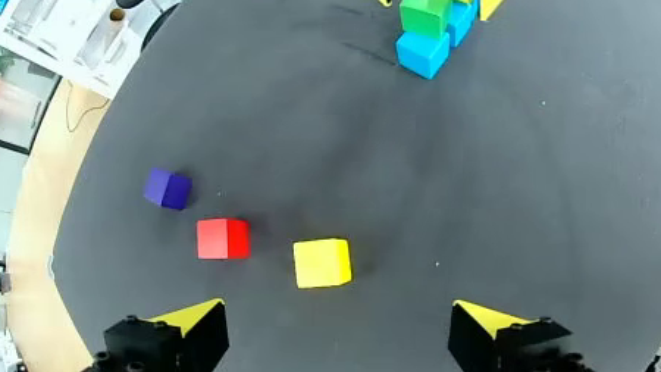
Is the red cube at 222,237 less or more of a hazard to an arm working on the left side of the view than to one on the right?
More.
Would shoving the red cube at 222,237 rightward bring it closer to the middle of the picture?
Yes.
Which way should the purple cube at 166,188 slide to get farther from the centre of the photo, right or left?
Left.
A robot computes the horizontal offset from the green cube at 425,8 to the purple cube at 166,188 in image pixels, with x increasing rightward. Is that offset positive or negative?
Negative.
